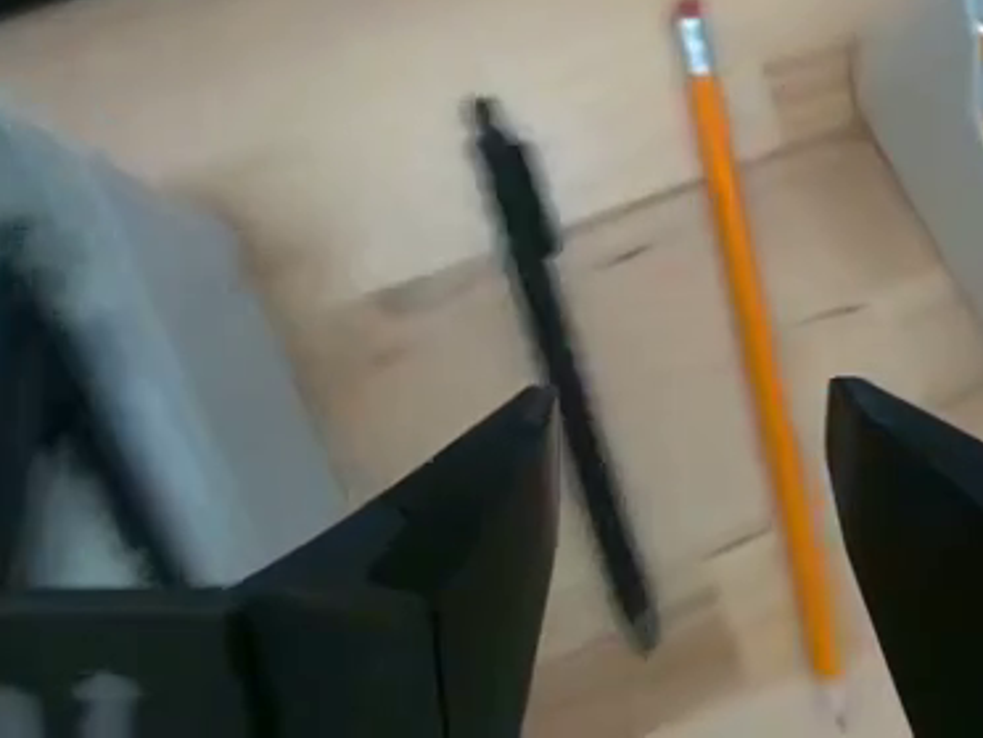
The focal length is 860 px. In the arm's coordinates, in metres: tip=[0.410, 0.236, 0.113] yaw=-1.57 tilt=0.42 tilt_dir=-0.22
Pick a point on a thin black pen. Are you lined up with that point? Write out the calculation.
Thin black pen: at (558, 369)
Going straight down, the gripper lands at: (611, 371)
Error right in the image ≈ -0.014 m
Error up in the image ≈ 0.001 m
Image right, in the arm's axes = (cos(yaw), sin(yaw)) = (cos(-1.57), sin(-1.57)) = (0.001, -1.000)
Image up, in the arm's axes = (-sin(yaw), cos(yaw)) = (1.000, 0.001)
Move = error right × image right + error up × image up = -0.014 × (0.001, -1.000) + 0.001 × (1.000, 0.001) = (0.001, 0.014) m
New position = tip + move = (0.410, 0.236) + (0.001, 0.014) = (0.411, 0.250) m
Length of the move = √(0.001² + 0.014²) = 0.014 m
Lined up (within 0.02 m)? 0.014 < 0.02, so yes
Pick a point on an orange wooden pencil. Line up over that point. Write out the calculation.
Orange wooden pencil: at (754, 326)
Going straight down, the gripper lands at: (611, 371)
Error right in the image ≈ 0.036 m
Error up in the image ≈ 0.011 m
Image right, in the arm's axes = (cos(yaw), sin(yaw)) = (cos(-1.57), sin(-1.57)) = (0.001, -1.000)
Image up, in the arm's axes = (-sin(yaw), cos(yaw)) = (1.000, 0.001)
Move = error right × image right + error up × image up = 0.036 × (0.001, -1.000) + 0.011 × (1.000, 0.001) = (0.011, -0.036) m
New position = tip + move = (0.410, 0.236) + (0.011, -0.036) = (0.421, 0.200) m
Length of the move = √(0.011² + (-0.036)²) = 0.038 m
Lined up to begin with (within 0.02 m)? 0.038 ≥ 0.02, so no
